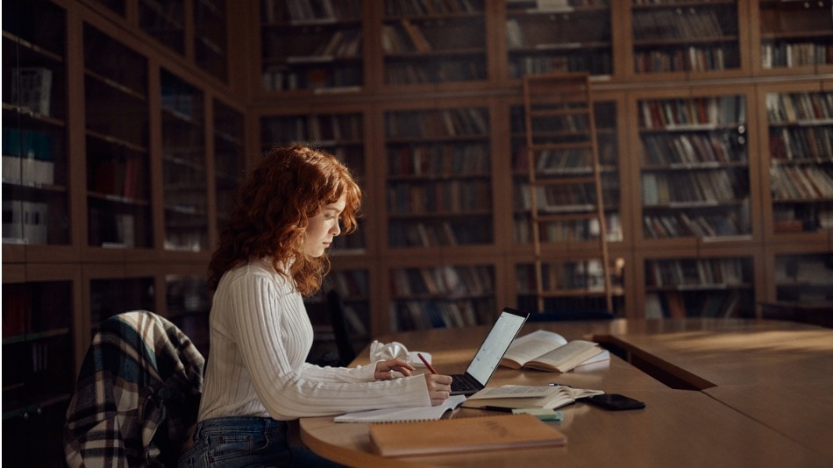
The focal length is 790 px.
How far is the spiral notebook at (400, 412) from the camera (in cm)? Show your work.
Edges: (333, 421), (466, 398)
True size ≈ 25.4 cm
Size in pixels = √((466 - 333)² + (421 - 398)²) = 135 px
Distance = focal length · true size / size in pixels = 790 · 25.4 / 135 = 148.6 cm
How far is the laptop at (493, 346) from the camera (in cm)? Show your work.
Edges: (521, 311), (455, 395)
True size ≈ 25.8 cm
Size in pixels = √((521 - 455)² + (395 - 311)²) = 107 px
Distance = focal length · true size / size in pixels = 790 · 25.8 / 107 = 190.5 cm
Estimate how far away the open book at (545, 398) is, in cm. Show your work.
Edges: (471, 395), (599, 394)
True size ≈ 25.9 cm
Size in pixels = √((599 - 471)² + (395 - 394)²) = 128 px
Distance = focal length · true size / size in pixels = 790 · 25.9 / 128 = 159.9 cm
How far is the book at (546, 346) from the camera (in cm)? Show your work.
Edges: (508, 348), (609, 355)
True size ≈ 29.3 cm
Size in pixels = √((609 - 508)² + (355 - 348)²) = 101 px
Distance = focal length · true size / size in pixels = 790 · 29.3 / 101 = 229.2 cm
